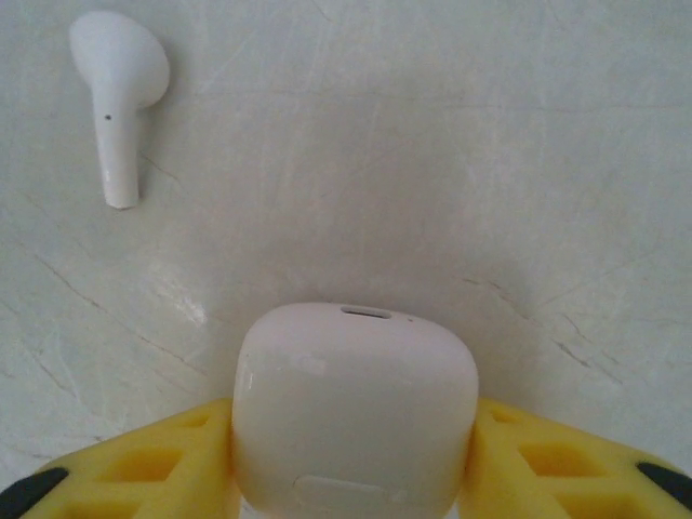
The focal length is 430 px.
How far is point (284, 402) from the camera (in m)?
0.072
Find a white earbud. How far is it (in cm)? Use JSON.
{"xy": [121, 62], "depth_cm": 7.4}
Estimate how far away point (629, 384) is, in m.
0.085
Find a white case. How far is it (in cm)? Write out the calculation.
Location: (354, 399)
Edges: (234, 411), (475, 411)
Apparent size = 475 - 234 = 241 px
Physical size ≈ 4.2 cm
Distance = focal length · physical size / apparent size = 430 · 4.2 / 241 = 7.5 cm
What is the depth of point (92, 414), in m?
0.099
